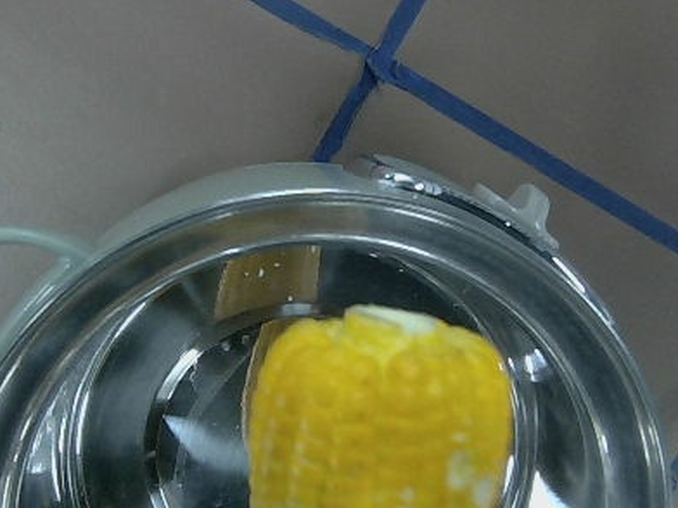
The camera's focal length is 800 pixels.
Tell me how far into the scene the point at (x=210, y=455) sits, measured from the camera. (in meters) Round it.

Close to 0.33 meters.

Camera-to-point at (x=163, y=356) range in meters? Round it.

Roughly 0.31 meters from the viewpoint.

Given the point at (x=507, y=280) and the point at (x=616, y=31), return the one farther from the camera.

The point at (x=616, y=31) sits farther back.

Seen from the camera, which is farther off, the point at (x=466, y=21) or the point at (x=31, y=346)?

The farther one is the point at (x=466, y=21).

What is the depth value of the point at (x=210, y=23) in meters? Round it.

I'd say 0.36 meters.

